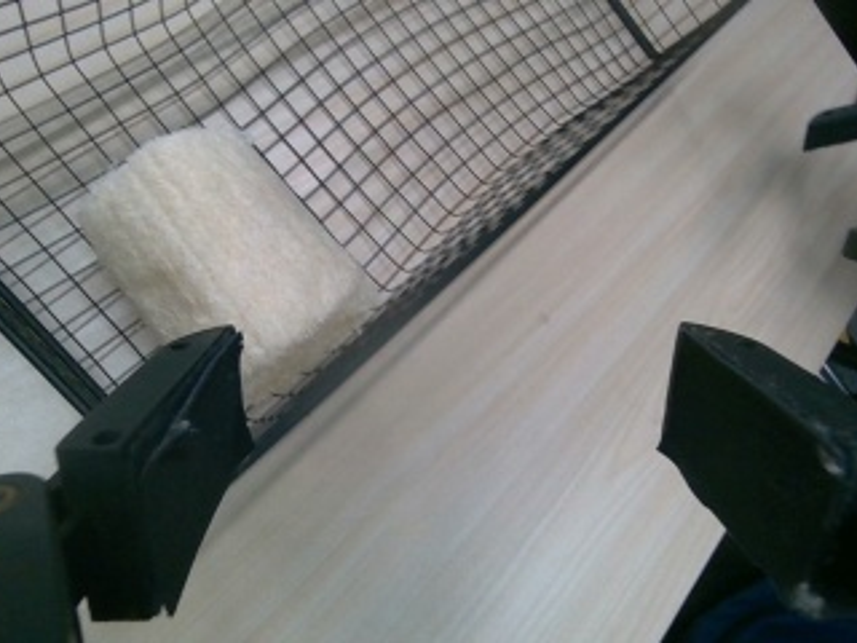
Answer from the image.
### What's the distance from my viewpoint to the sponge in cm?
Approx. 16.5 cm.

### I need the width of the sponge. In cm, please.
Approx. 8.2 cm.

